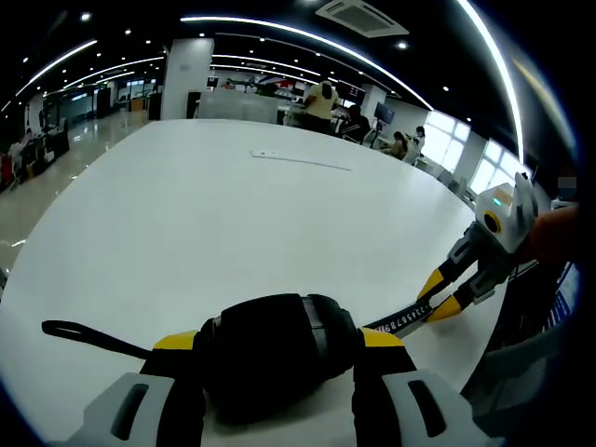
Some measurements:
Is the spot at column 210, row 192 further back in the scene than the spot at column 422, row 364? True or false? true
Distance from camera: which is greater, the spot at column 262, row 165 or the spot at column 169, row 299? the spot at column 262, row 165
Report the depth difference of the spot at column 401, row 162 with respect to the spot at column 345, row 183. 769 millimetres
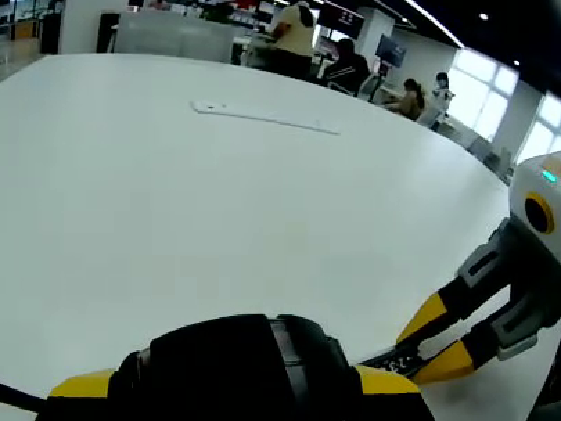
Is the spot at column 186, row 172 further back in the scene than the spot at column 187, row 274? True or false? true
Distance from camera: which is greater, the spot at column 57, row 230 or the spot at column 63, row 25? the spot at column 63, row 25
Report the depth difference of the spot at column 399, row 218 with respect to the spot at column 35, row 255. 225 millimetres
